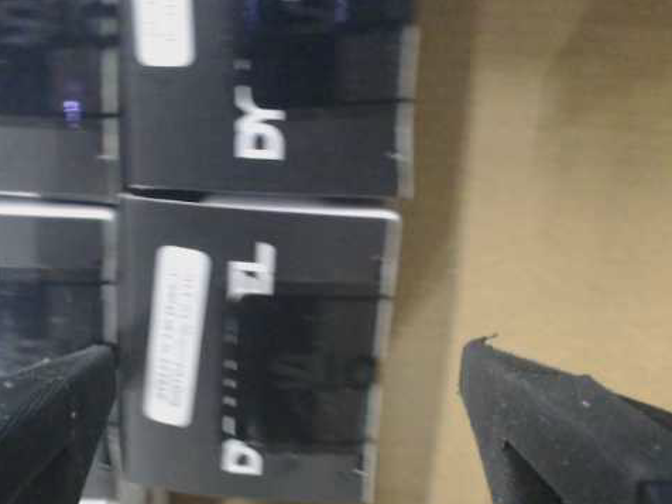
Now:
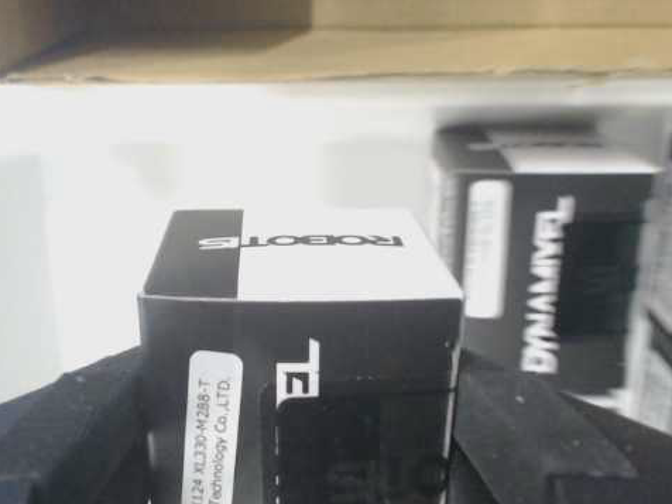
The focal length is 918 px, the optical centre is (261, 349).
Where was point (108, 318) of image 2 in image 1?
out of view
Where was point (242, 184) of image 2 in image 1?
out of view
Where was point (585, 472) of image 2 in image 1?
on the gripper
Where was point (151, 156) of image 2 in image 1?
out of view
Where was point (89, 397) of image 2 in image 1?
on the gripper
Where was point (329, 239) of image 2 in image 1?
out of view
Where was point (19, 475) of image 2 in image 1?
on the gripper
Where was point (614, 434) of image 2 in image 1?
on the gripper
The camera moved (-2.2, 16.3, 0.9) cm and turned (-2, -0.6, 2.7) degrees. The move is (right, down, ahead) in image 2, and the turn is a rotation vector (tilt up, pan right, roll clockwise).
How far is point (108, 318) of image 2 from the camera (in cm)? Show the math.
Same point in image 1: out of view, so can't triangulate
Depth ~ 29.1 cm
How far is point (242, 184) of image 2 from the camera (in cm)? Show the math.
Same point in image 1: out of view, so can't triangulate
Depth ~ 27.1 cm
